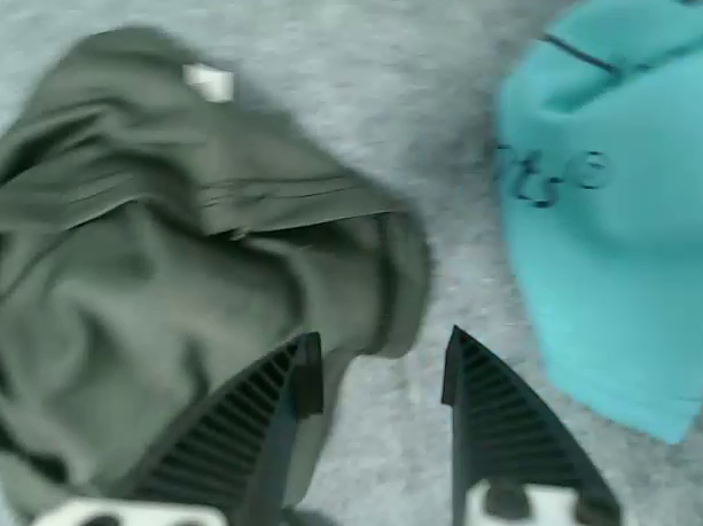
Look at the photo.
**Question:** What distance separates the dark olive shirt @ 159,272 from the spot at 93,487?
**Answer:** 8.7 centimetres

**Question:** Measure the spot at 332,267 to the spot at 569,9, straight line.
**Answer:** 12.6 centimetres

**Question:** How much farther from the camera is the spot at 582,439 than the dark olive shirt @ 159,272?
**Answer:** 2.8 centimetres

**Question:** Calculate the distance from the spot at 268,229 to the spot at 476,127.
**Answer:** 8.7 centimetres

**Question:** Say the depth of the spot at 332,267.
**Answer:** 17.9 centimetres

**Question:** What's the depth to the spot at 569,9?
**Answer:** 18.7 centimetres

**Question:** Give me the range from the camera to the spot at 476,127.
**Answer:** 19.6 centimetres

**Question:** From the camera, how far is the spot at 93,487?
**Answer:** 19.1 centimetres

